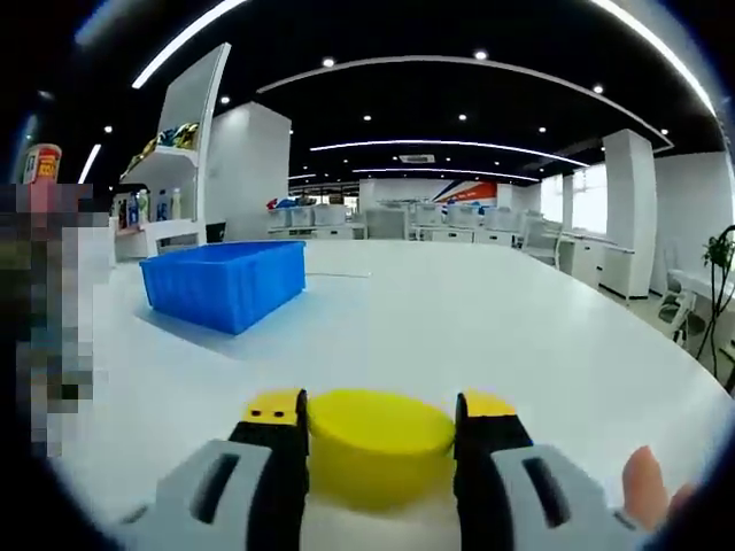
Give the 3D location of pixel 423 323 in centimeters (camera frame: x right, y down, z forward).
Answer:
(4.5, 4.9, 24.9)

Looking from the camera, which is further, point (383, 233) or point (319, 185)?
point (319, 185)

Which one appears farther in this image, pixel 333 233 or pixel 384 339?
pixel 333 233

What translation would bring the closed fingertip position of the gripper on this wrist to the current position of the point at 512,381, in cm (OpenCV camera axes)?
(8.6, 2.1, 1.8)

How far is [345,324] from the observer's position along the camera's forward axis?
24.7cm

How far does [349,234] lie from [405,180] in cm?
403.0

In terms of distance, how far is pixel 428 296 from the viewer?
0.332m

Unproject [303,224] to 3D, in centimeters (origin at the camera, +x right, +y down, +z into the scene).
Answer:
(-88.1, -60.4, 265.2)

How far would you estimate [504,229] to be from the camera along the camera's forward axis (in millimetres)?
2235

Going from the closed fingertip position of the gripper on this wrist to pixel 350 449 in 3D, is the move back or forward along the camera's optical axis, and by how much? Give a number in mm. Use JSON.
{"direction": "back", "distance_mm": 58}

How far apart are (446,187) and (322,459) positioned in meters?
6.409

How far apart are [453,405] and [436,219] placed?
2307mm

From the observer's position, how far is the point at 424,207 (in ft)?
7.470

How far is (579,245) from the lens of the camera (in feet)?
6.253

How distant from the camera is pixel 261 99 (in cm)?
252.9

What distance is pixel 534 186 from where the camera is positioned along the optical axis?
5229mm

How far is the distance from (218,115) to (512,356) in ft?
12.937

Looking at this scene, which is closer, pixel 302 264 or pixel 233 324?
pixel 233 324

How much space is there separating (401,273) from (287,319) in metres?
0.253

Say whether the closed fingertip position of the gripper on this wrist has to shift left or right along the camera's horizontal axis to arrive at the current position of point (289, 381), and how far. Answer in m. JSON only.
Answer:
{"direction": "left", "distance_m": 0.075}

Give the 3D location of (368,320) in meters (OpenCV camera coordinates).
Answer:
(-0.013, 0.047, 0.256)

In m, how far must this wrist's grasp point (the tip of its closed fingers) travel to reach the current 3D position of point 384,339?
0.090

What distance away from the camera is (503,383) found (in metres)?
0.145

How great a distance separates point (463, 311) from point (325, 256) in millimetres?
445

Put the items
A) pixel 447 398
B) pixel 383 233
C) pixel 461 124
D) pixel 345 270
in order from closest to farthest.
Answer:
1. pixel 447 398
2. pixel 345 270
3. pixel 383 233
4. pixel 461 124

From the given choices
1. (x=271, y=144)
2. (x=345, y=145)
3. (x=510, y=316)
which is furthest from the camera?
(x=345, y=145)

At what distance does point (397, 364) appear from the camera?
0.178 meters
